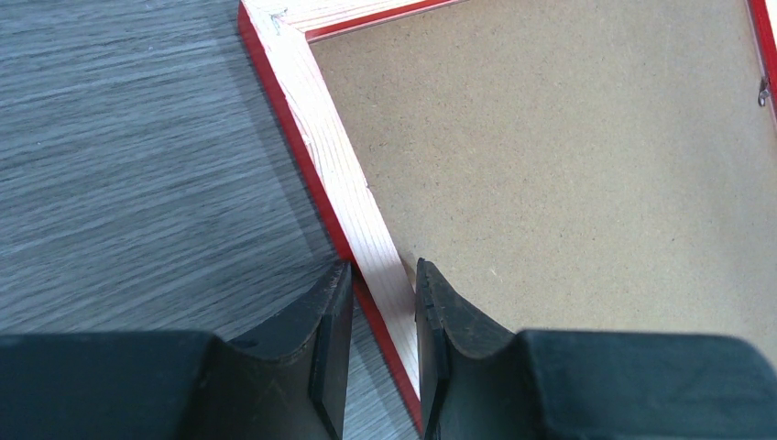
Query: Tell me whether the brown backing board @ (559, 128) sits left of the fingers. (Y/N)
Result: N.
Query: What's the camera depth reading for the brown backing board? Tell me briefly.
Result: Roughly 188 mm from the viewpoint.
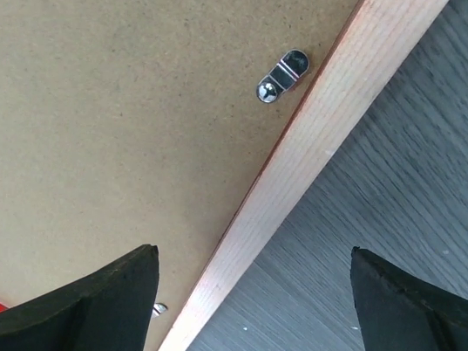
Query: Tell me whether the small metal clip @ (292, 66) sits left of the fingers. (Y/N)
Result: N.
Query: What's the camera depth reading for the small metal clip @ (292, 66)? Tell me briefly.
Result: Roughly 116 mm from the viewpoint.
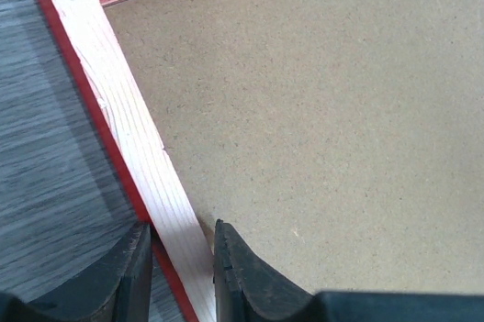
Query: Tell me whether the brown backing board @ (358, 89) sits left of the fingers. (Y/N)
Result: N.
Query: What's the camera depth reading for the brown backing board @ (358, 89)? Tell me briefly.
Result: Roughly 187 mm from the viewpoint.
